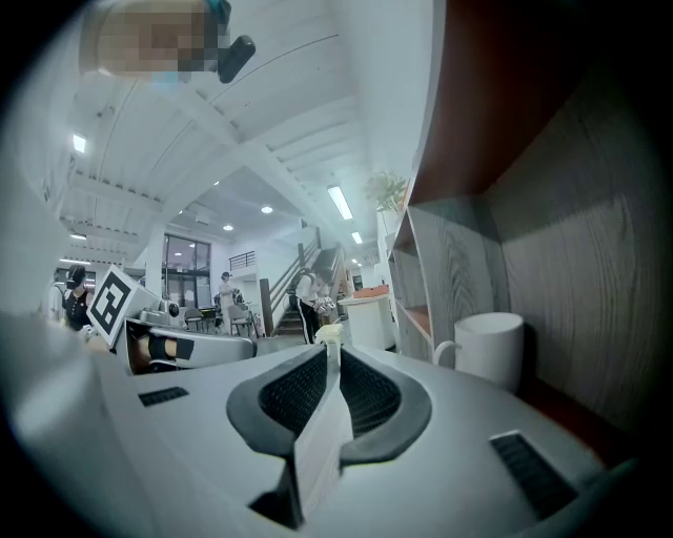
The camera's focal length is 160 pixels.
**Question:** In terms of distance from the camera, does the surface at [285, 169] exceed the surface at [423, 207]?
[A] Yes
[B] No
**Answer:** [A]

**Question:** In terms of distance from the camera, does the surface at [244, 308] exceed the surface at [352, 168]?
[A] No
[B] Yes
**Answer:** [B]

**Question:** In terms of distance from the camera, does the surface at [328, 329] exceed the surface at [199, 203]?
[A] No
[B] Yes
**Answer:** [A]

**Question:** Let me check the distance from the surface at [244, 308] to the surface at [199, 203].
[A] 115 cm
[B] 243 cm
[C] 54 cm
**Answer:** [B]

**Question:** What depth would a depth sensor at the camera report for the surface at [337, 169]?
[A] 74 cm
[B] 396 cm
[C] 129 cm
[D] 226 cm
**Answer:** [D]

